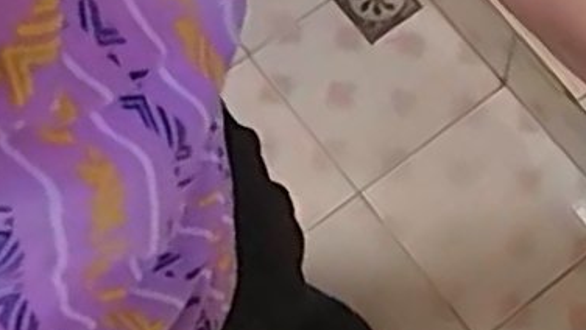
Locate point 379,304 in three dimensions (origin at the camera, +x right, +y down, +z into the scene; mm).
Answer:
(112, 180, 1311)

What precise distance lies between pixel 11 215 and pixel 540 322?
44.54 inches

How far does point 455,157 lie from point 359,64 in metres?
0.19

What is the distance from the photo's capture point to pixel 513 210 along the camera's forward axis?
1.34m

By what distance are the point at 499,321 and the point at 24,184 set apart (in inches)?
44.92

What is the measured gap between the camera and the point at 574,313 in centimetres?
128.7

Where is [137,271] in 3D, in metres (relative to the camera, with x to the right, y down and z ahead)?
(-0.054, 0.038, 0.371)

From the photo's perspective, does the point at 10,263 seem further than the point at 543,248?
No

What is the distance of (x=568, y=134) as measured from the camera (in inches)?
50.73

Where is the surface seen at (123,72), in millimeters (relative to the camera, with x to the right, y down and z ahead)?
(-45, -25, 280)

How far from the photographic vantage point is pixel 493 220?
134.9cm

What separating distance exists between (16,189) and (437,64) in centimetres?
116.5

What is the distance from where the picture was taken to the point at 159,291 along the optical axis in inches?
15.36

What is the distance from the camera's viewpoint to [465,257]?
135.9 cm

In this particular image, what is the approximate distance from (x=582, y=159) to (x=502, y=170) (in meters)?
0.11

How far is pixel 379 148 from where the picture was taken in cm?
140.4

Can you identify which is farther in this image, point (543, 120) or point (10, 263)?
point (543, 120)

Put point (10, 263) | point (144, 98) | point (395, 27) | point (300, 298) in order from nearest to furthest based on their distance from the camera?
point (10, 263)
point (144, 98)
point (300, 298)
point (395, 27)

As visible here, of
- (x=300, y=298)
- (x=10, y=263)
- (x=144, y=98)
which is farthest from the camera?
(x=300, y=298)

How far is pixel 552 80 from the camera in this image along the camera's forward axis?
1.16 metres

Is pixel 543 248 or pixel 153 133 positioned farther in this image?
pixel 543 248

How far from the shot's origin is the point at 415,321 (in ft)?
4.25

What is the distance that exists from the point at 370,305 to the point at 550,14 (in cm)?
102.0
